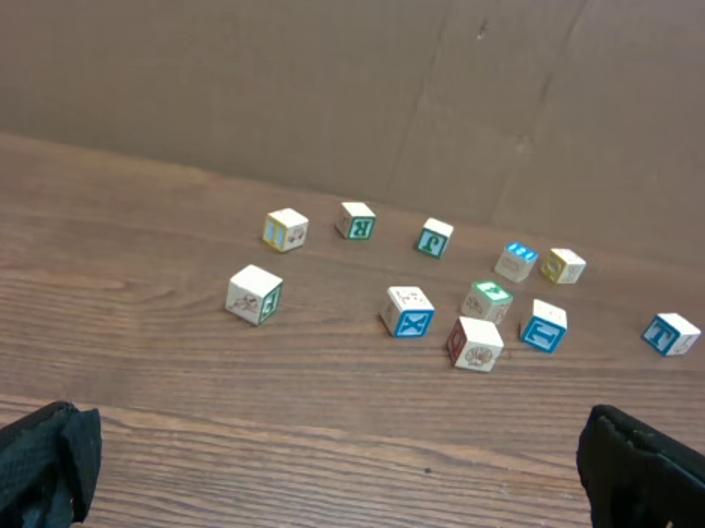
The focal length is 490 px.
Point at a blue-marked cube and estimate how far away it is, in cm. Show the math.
Location: (546, 324)
Edges: (534, 347), (554, 306)
Size in pixels = sqrt((554 - 534)**2 + (347 - 306)**2) = 46 px
True size ~ 4.1 cm
Depth = focal length * true size / size in pixels = 490 * 4.1 / 46 = 43.7 cm
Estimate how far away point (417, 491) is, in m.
0.280
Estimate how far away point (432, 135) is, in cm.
60.1
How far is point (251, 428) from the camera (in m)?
0.291
